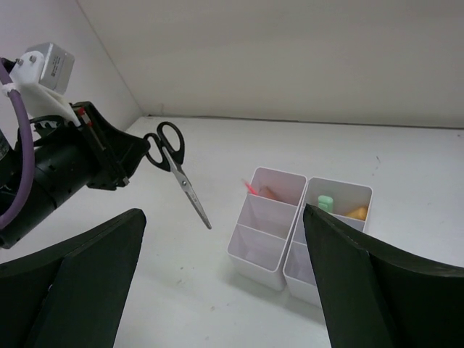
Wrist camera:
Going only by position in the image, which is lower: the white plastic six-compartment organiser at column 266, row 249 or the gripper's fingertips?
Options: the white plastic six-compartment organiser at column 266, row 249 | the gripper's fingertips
the white plastic six-compartment organiser at column 266, row 249
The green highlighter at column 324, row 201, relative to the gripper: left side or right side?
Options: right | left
right
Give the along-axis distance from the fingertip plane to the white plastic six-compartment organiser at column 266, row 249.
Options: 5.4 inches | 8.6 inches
5.4 inches
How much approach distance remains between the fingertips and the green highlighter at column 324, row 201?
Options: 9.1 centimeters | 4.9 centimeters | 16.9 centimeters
16.9 centimeters
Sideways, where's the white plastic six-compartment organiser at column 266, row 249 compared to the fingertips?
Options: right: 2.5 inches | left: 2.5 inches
right: 2.5 inches
